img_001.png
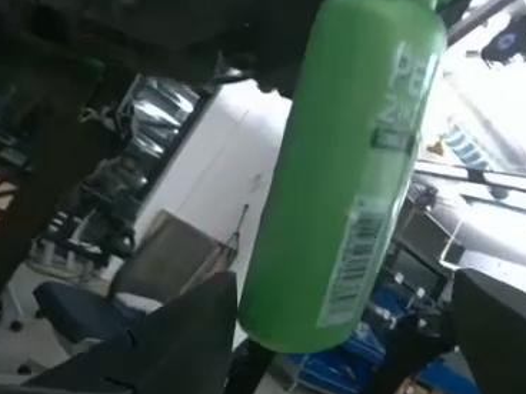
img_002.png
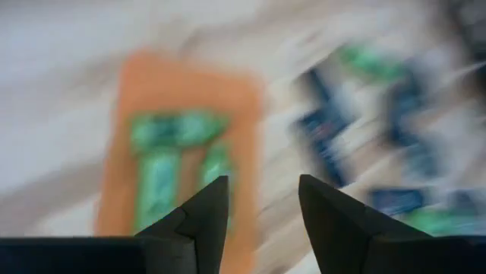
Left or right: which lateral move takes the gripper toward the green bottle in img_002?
left
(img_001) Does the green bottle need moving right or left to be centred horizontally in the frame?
left
